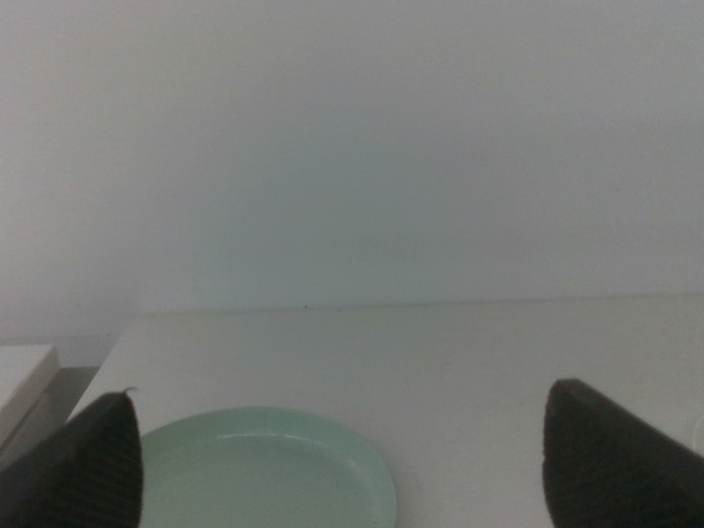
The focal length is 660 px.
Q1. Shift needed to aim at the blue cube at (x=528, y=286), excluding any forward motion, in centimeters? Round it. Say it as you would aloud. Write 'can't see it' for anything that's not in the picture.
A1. can't see it

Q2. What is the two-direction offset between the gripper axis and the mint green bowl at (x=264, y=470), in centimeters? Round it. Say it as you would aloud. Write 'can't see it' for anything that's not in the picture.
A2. left four centimetres / down twenty-one centimetres

